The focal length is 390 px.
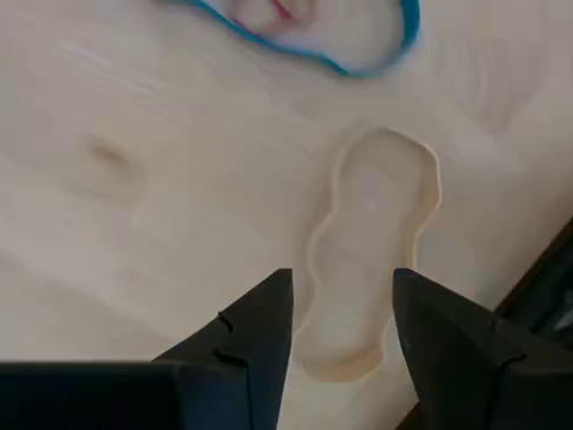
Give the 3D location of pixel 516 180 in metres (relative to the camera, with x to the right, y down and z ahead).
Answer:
(0.126, -0.019, 0.204)

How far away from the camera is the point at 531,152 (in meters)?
0.20

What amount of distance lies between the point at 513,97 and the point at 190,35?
16.3cm

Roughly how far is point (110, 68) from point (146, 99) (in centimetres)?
2.0

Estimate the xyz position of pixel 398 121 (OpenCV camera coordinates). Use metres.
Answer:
(0.057, -0.048, 0.193)

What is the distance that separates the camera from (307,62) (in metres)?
0.18

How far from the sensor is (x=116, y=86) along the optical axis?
0.600ft

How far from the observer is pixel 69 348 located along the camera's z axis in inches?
8.56

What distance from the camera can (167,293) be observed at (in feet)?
0.69

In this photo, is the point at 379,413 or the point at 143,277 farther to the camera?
the point at 379,413

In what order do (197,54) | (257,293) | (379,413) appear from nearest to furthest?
1. (257,293)
2. (197,54)
3. (379,413)

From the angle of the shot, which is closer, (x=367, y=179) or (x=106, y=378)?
(x=106, y=378)

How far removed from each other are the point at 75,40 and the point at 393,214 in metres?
0.17

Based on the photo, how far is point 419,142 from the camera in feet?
0.65

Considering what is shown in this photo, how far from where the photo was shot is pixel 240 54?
0.18 m

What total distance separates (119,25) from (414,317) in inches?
6.89

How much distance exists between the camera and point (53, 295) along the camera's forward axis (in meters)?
0.21
